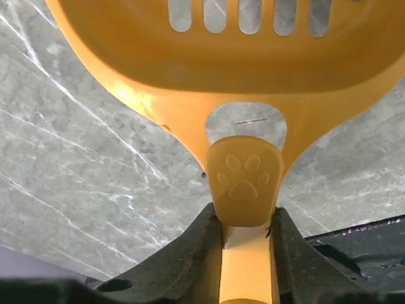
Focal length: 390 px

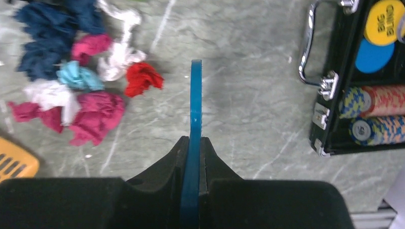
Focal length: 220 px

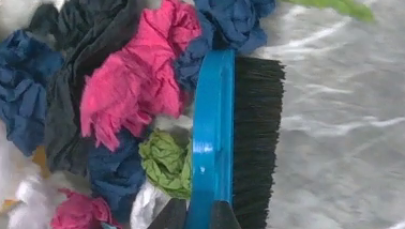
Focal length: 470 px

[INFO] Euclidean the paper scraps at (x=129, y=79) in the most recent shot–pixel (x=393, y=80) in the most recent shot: 11.5cm
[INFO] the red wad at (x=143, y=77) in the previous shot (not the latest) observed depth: 23.0cm
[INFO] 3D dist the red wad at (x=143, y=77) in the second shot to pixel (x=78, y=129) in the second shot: 9.4cm
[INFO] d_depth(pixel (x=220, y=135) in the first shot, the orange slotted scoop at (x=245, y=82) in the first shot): 10.3cm
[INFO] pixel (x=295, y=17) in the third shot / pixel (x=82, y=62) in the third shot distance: 9.2cm
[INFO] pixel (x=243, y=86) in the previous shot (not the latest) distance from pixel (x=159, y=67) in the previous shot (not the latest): 10.7cm
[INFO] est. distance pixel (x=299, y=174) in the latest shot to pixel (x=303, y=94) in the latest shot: 4.0cm
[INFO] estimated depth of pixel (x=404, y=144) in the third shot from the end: 18.8cm
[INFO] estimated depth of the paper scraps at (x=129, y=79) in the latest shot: 19.2cm
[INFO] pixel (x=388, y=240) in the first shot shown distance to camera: 27.3cm
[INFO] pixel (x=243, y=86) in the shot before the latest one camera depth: 27.8cm
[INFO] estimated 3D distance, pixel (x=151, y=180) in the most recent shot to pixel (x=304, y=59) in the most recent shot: 8.7cm
